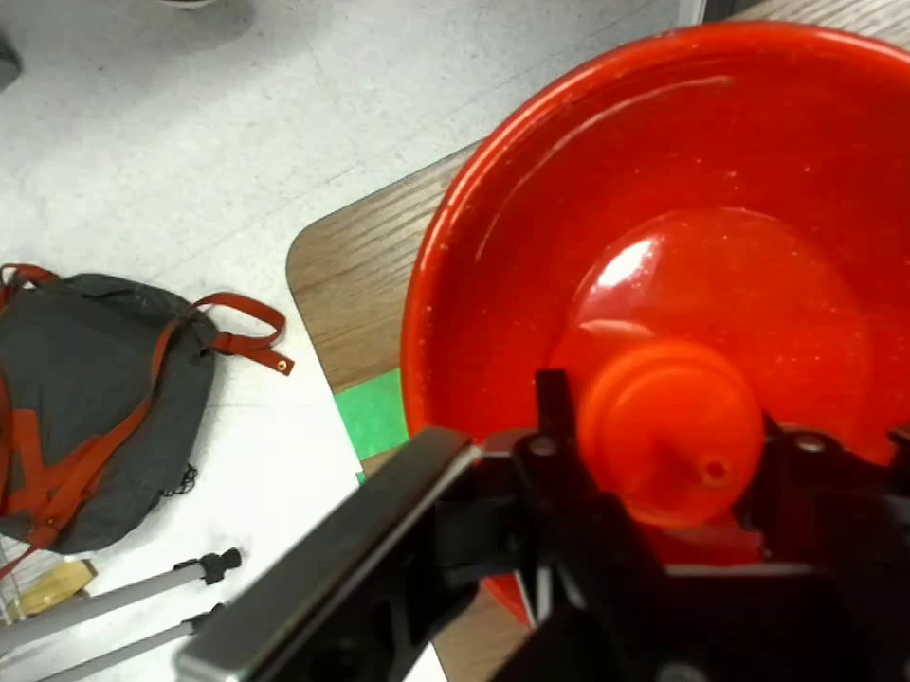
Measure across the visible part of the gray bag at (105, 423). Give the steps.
Actual span ≈ 39.4 cm
Opposite edges: (65, 554), (148, 285)
Apparent span = √((148 - 65)² + (554 - 285)²) = 282 px
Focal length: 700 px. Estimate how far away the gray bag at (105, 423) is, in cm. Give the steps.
Depth = focal length × actual span / apparent span = 700 × 39.4 / 282 = 97.8 cm
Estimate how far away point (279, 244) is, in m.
1.012
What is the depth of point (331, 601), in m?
0.088
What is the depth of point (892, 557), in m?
0.091
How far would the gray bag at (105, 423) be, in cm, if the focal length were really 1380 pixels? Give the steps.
Depth = focal length × actual span / apparent span = 1380 × 39.4 / 282 = 192.8 cm
